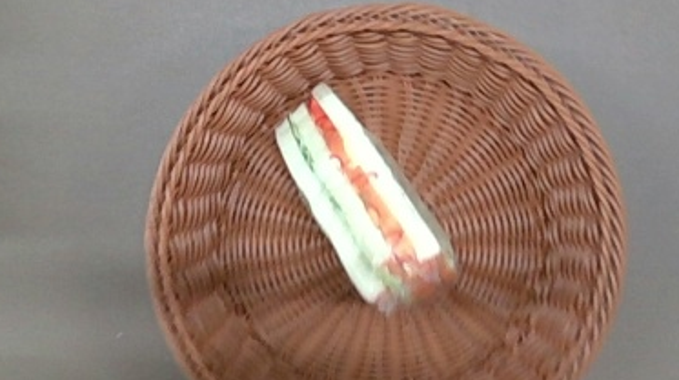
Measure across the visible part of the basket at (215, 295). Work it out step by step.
True size ≈ 29.3 cm
Opposite edges: (186, 372), (583, 104)
Apparent size = sqrt((583 - 186)^2 + (372 - 104)^2) = 479 px
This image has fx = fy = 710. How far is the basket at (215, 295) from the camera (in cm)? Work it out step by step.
Depth = focal length * true size / apparent size = 710 * 29.3 / 479 = 43.4 cm
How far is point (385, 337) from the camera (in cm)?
48.1
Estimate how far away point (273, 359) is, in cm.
47.8
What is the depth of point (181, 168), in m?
0.427
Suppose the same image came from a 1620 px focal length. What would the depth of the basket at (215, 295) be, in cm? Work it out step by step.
Depth = focal length * true size / apparent size = 1620 * 29.3 / 479 = 99.1 cm
